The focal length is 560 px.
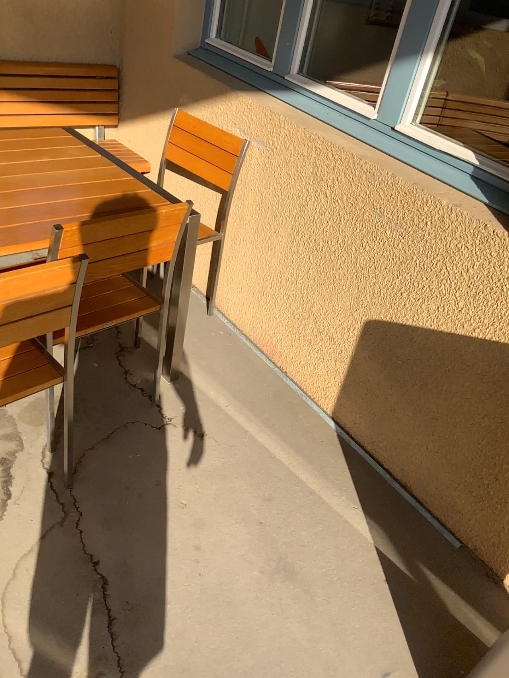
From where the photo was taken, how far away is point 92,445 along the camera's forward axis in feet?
6.45

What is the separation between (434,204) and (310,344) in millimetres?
824

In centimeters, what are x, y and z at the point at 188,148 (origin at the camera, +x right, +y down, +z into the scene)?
(-30, -84, 250)

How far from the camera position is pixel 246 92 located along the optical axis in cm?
232

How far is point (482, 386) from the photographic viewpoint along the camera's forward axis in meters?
1.71

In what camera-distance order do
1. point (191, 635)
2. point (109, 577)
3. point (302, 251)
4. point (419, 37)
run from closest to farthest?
point (191, 635)
point (109, 577)
point (419, 37)
point (302, 251)

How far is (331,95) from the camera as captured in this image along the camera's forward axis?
7.11ft

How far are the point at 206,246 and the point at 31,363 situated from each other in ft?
4.63

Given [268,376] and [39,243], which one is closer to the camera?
[39,243]

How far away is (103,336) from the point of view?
2443 mm

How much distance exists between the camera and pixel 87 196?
185cm

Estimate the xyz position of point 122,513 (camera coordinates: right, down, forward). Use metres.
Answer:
(-0.42, 0.55, 1.76)

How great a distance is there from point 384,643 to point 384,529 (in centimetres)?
39

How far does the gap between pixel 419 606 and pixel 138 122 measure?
8.73ft

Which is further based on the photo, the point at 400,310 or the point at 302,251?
the point at 302,251

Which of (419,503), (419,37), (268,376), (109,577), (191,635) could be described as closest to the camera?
(191,635)

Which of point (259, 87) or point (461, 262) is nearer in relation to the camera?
point (461, 262)

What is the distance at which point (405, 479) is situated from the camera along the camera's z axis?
2055 millimetres

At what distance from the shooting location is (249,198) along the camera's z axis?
7.96ft

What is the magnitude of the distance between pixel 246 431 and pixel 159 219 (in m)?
0.90

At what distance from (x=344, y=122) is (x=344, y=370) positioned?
93 cm

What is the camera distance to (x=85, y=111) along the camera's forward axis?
9.91 ft

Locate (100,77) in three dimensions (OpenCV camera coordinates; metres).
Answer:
(-0.82, -1.39, 3.01)
